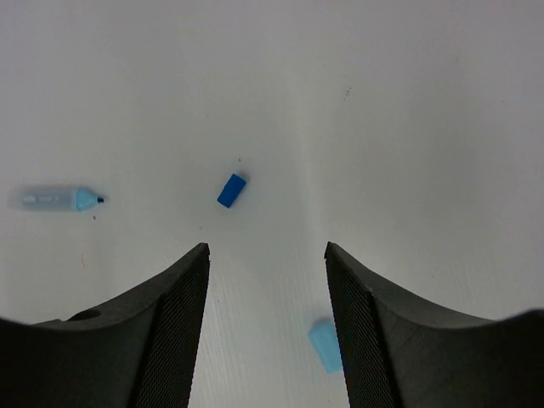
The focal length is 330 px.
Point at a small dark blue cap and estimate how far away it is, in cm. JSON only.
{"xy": [231, 191], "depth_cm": 31.6}
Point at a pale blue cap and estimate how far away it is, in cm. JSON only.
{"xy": [325, 347], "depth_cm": 29.2}
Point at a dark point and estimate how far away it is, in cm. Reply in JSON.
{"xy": [100, 200], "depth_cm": 33.1}
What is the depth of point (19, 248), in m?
0.34
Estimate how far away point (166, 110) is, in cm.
33.7
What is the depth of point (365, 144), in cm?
31.3
